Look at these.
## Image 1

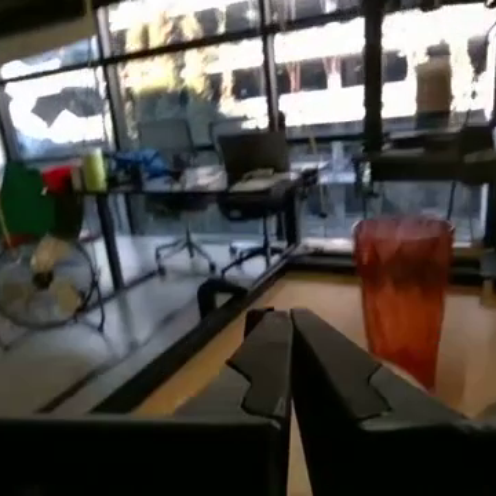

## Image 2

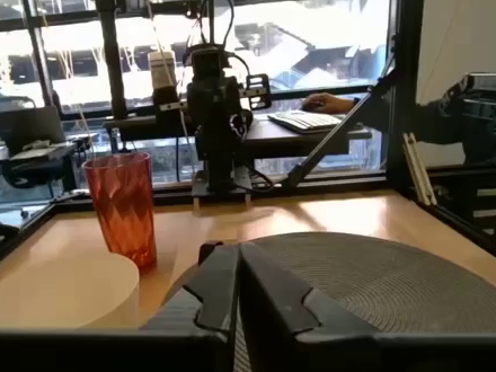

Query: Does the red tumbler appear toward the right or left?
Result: left
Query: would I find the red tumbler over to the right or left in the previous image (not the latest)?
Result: right
